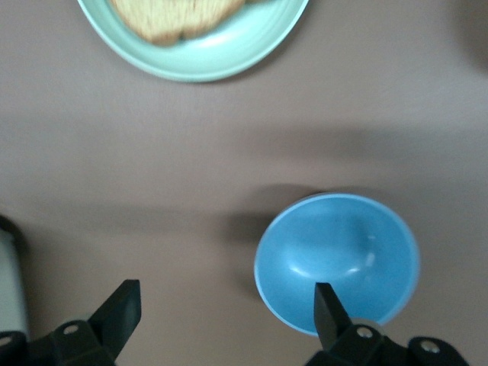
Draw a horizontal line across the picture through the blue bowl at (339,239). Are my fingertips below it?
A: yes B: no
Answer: A
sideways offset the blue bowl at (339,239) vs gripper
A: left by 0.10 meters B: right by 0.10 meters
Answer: B
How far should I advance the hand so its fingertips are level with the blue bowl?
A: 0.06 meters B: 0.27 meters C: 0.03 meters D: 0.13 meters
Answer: D
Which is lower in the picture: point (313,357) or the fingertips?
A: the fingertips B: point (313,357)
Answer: B
